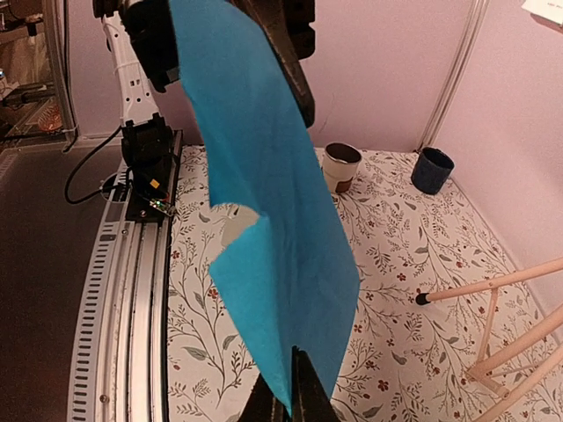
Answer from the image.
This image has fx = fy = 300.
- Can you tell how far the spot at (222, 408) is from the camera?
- Close to 29.8 centimetres.
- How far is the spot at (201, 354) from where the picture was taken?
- Roughly 34.4 centimetres from the viewpoint.
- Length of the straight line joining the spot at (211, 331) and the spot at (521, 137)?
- Looks like 75.1 centimetres.
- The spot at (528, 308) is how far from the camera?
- It's roughly 45.3 centimetres from the lens.
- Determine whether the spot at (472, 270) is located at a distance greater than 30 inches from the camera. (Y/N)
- N
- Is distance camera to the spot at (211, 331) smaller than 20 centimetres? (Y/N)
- N
